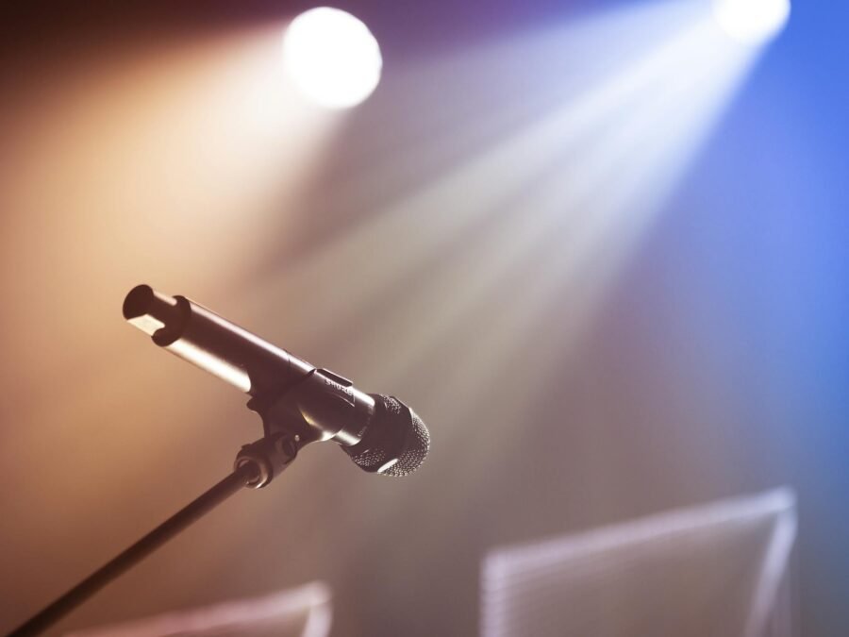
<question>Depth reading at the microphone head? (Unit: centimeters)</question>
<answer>Roughly 86.7 cm from the viewpoint.</answer>
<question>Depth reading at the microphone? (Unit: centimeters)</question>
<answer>Roughly 79.7 cm from the viewpoint.</answer>
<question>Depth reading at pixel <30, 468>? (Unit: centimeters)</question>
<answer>Roughly 107.9 cm from the viewpoint.</answer>
